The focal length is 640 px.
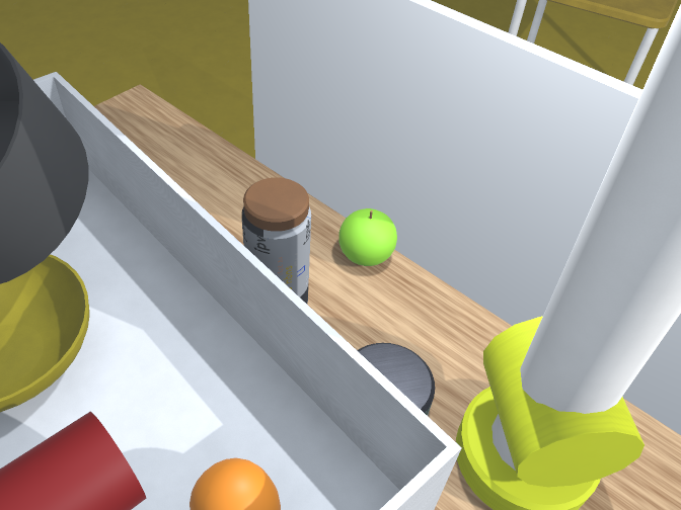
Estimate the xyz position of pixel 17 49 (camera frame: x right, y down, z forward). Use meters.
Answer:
(-1.213, -0.775, 2.367)

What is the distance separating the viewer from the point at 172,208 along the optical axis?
2.053ft

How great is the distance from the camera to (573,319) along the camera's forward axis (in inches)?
15.36

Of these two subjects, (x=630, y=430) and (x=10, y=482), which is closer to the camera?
(x=10, y=482)

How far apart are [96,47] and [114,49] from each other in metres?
0.068

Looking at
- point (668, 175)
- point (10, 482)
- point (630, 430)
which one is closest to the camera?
point (668, 175)

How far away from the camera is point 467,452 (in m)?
0.534

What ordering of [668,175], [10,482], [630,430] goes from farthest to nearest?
1. [630,430]
2. [10,482]
3. [668,175]

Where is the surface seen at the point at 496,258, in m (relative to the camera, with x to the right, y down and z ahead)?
(0.231, 0.005, 0.959)

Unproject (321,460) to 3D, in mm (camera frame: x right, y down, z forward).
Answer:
(-16, 177, 551)

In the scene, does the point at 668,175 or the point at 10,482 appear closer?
the point at 668,175

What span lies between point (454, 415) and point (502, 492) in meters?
0.093

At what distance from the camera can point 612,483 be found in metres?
0.559

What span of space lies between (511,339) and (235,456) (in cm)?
25.2

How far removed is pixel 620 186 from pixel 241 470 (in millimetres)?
324

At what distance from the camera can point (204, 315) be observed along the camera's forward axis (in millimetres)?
646

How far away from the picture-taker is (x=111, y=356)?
606 millimetres

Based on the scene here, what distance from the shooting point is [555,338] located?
0.413 metres

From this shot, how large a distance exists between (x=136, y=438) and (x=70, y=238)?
0.873 feet

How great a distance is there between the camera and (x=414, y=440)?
1.551 ft

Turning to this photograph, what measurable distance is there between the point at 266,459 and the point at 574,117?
51.5 cm

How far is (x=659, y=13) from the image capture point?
183.7 centimetres
